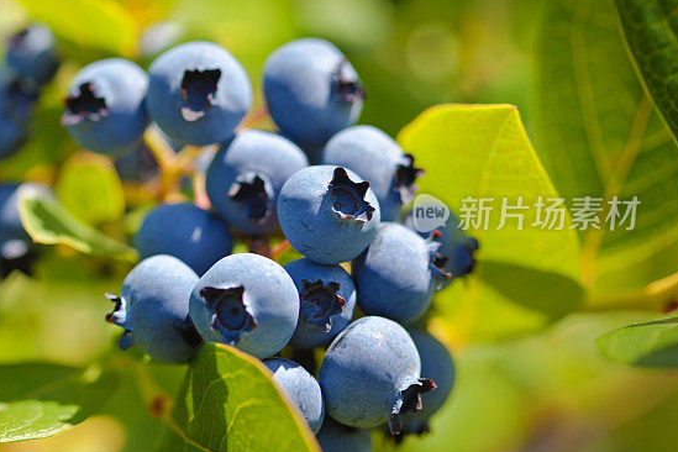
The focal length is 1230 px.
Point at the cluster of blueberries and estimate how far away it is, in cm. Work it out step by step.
Location: (308, 220)
Edges: (156, 61), (422, 431)
Apparent size = √((422 − 156)² + (431 − 61)²) = 456 px
Physical size ≈ 6.4 cm
Depth = focal length × physical size / apparent size = 1230 × 6.4 / 456 = 17.3 cm
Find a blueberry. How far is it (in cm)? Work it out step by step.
Location: (372, 374)
Edges: (367, 427), (379, 316)
Apparent size = √((379 − 367)² + (427 − 316)²) = 112 px
Physical size ≈ 1.5 cm
Depth = focal length × physical size / apparent size = 1230 × 1.5 / 112 = 16.5 cm
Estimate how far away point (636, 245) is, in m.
0.208
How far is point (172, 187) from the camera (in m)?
0.210
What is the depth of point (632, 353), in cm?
17.0
